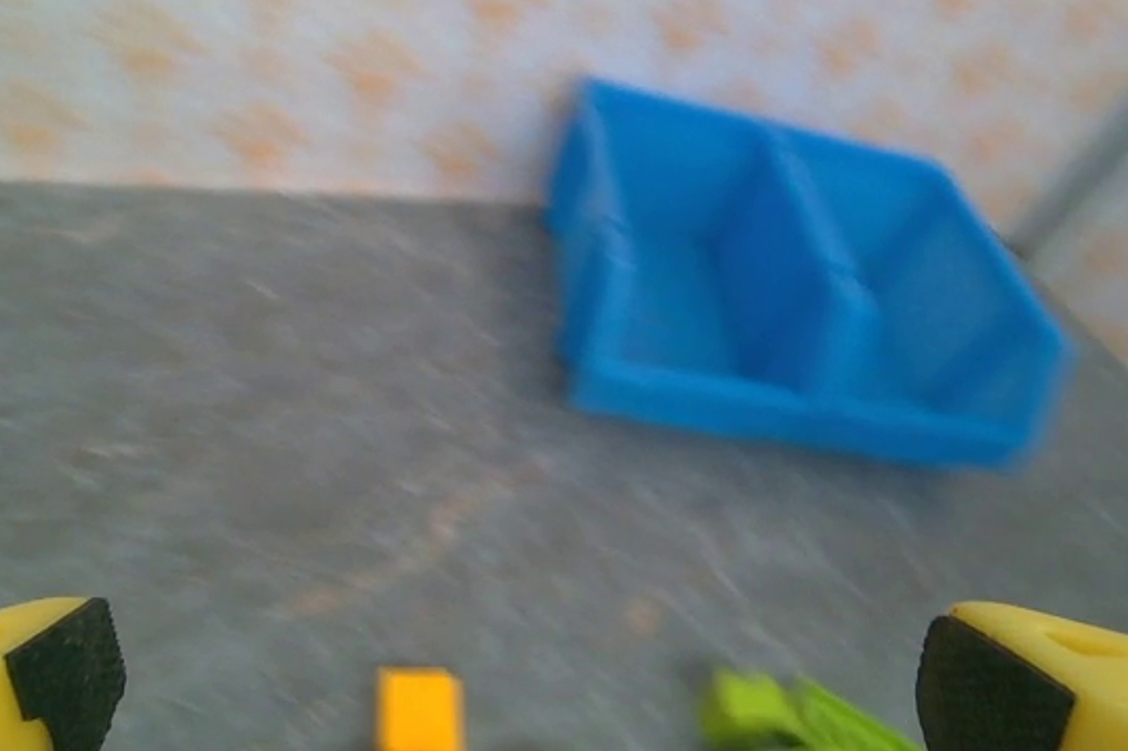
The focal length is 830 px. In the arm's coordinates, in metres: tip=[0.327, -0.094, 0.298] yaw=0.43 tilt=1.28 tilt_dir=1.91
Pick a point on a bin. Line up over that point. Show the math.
Bin: at (794, 415)
Going straight down, the gripper lands: below the image
Offset right in the image: about 0.242 m
Offset up in the image: about 0.290 m
Image right, in the arm's axes = (cos(yaw), sin(yaw)) = (cos(0.43), sin(0.43)) = (0.909, 0.417)
Image up, in the arm's axes = (-sin(yaw), cos(yaw)) = (-0.417, 0.909)
Move = offset right * image right + offset up * image up = 0.242 * (0.909, 0.417) + 0.290 * (-0.417, 0.909) = (0.099, 0.365) m
Target = tip + move = (0.327, -0.094) + (0.099, 0.365) = (0.426, 0.271) m
Distance to move = sqrt(0.099^2 + 0.365^2) = 0.378 m
Already lined up (within 0.02 m)? 0.378 >= 0.02, so no
